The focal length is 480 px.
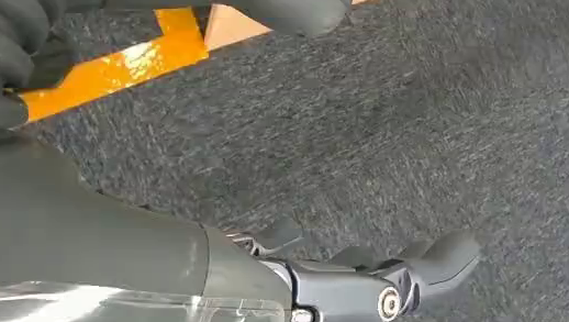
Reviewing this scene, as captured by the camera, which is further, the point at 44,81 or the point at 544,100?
the point at 544,100

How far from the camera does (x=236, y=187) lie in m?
0.864

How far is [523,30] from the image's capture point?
3.310 ft

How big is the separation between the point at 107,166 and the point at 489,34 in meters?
0.810

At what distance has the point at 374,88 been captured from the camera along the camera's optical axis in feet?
3.050

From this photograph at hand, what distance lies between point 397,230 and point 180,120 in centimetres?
45.1

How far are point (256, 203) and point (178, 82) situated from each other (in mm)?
252

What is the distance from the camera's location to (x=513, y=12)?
3.304 ft

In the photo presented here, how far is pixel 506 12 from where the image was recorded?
100.5 cm

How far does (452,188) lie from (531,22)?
1.467ft

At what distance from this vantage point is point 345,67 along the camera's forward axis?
92.2 centimetres

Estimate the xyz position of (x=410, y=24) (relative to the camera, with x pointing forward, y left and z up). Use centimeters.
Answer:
(95.5, -26.4, 28.6)

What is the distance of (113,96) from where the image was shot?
83.3 cm

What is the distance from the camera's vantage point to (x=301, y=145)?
0.893 m

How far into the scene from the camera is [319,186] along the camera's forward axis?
894 mm

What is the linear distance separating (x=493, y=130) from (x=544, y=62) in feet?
0.739

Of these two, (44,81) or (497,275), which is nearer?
(44,81)

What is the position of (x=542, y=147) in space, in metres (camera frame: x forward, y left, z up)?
(0.995, -0.577, 0.027)

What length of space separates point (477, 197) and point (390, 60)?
0.338m

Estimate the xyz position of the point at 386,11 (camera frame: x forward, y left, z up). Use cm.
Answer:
(94.7, -21.0, 30.9)
